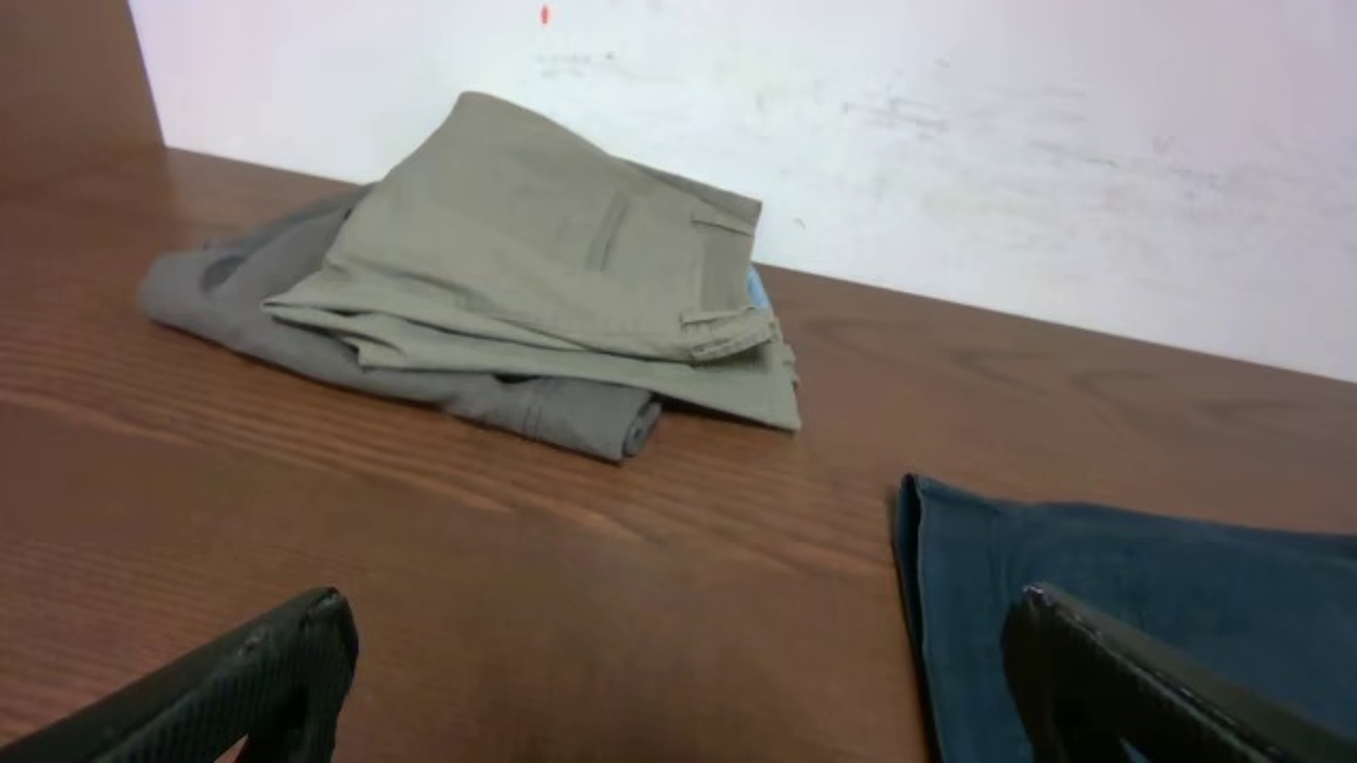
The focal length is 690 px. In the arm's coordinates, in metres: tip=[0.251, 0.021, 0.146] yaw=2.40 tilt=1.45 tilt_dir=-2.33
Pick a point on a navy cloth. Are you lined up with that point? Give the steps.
Navy cloth: at (1237, 592)
Where the gripper would land if lowered straight down: below the image
Offset right in the image ≈ 0.302 m
Offset up in the image ≈ 0.165 m
Image right, in the arm's axes = (cos(yaw), sin(yaw)) = (cos(2.40), sin(2.40)) = (-0.737, 0.675)
Image up, in the arm's axes = (-sin(yaw), cos(yaw)) = (-0.675, -0.737)
Move = offset right × image right + offset up × image up = 0.302 × (-0.737, 0.675) + 0.165 × (-0.675, -0.737) = (-0.334, 0.082) m
Goal = tip + move = (0.251, 0.021) + (-0.334, 0.082) = (-0.083, 0.103) m
Distance to move = √((-0.334)² + 0.082²) = 0.344 m
Lined up (within 0.02 m)? 0.344 ≥ 0.02, so no
